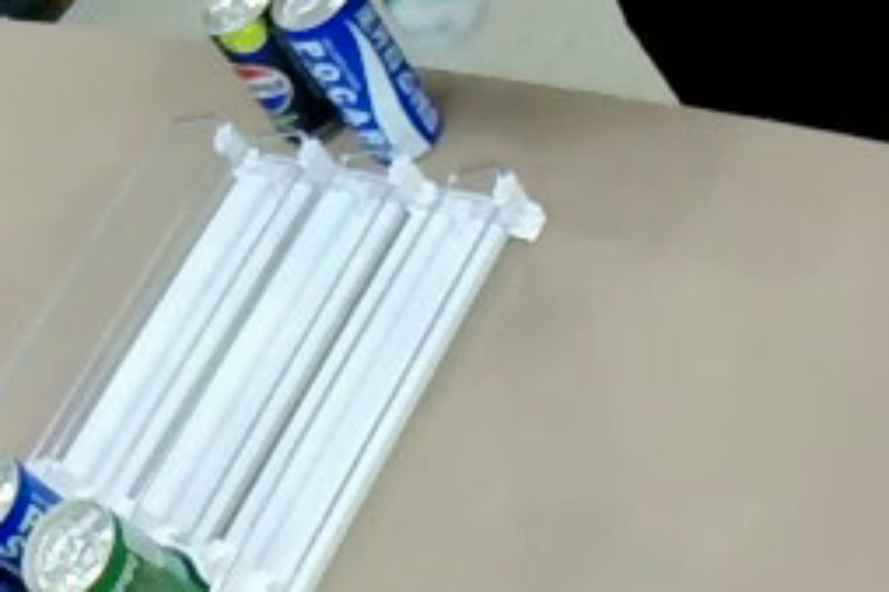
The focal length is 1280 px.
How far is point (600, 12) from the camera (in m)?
2.042
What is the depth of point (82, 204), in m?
0.913
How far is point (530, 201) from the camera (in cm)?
73.1
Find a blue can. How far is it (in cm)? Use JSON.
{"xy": [330, 22], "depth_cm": 68.9}
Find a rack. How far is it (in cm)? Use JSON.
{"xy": [232, 355], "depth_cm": 76.7}
